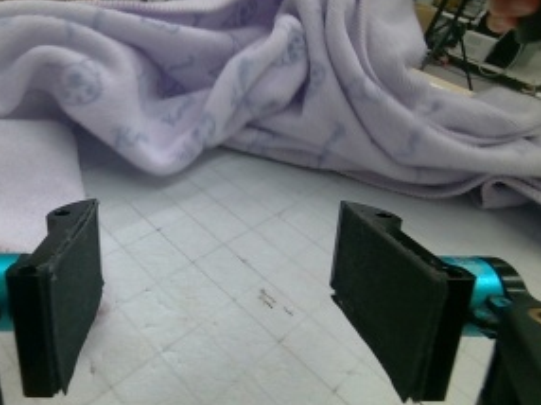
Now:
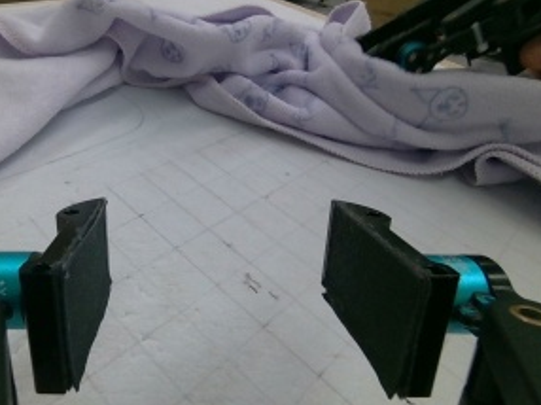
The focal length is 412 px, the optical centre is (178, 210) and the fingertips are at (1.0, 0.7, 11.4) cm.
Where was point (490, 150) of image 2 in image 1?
[496, 176]
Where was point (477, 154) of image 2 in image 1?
[484, 179]
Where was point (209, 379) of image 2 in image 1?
[227, 392]
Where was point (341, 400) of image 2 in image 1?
out of view
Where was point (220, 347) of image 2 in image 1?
[237, 360]
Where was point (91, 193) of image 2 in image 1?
[109, 207]
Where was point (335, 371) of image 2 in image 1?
[349, 387]
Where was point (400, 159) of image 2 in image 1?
[409, 181]
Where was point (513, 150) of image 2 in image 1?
[518, 177]
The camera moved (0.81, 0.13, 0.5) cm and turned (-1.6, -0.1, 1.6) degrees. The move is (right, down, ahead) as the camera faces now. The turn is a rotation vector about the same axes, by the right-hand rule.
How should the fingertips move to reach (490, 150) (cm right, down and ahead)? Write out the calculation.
Match in image 1: (496, 176)
Lens distortion: small
Without the rotation = (496, 176) rotated by (1.6, 0.1, -1.6) degrees = (497, 155)
Parallax in x = 497 - 490 = 7 px, too small to triangulate
Depth by eye: about 22.6 cm
Right of the camera: about 17.4 cm
Down from the camera: about -3.3 cm
Offset = (right, down, depth) - fingertips = (17.4, -3.3, 22.6) - (1.0, 0.7, 11.4) = (16.4, -4.0, 11.2) cm
Between the fingers? no
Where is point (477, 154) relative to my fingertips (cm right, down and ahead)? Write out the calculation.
Match in image 1: (484, 179)
Lens distortion: small
Without the rotation = (484, 179) rotated by (1.6, 0.1, -1.6) degrees = (485, 159)
Parallax in x = 485 - 477 = 8 px, too small to triangulate
Depth by eye: about 22.9 cm
Right of the camera: about 16.8 cm
Down from the camera: about -3.1 cm
Offset = (right, down, depth) - fingertips = (16.8, -3.1, 22.9) - (1.0, 0.7, 11.4) = (15.8, -3.8, 11.5) cm
Between the fingers? no
